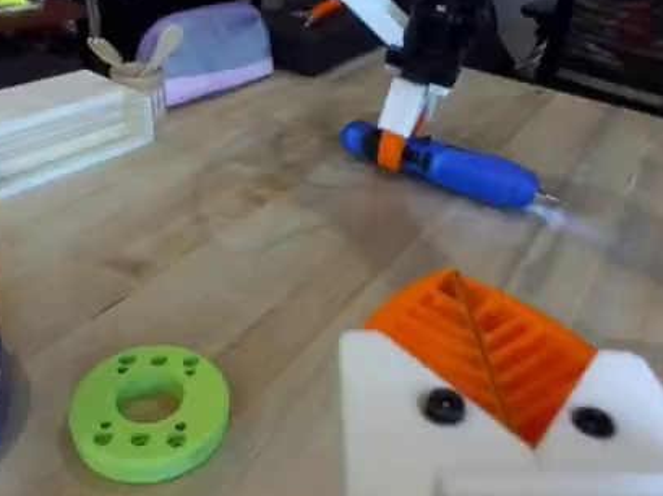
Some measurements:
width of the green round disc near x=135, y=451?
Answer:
Around 8.6 centimeters.
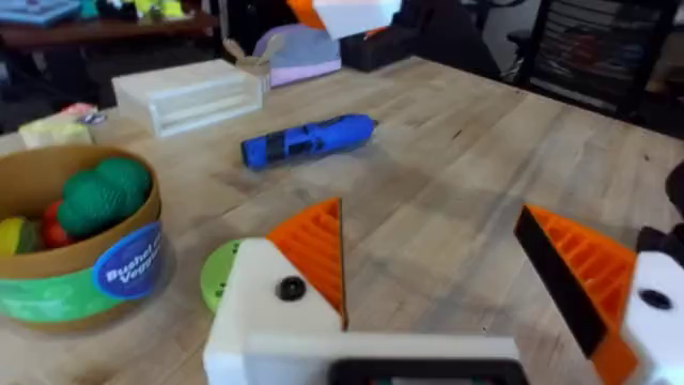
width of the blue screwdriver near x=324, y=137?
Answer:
Around 4.2 centimeters.
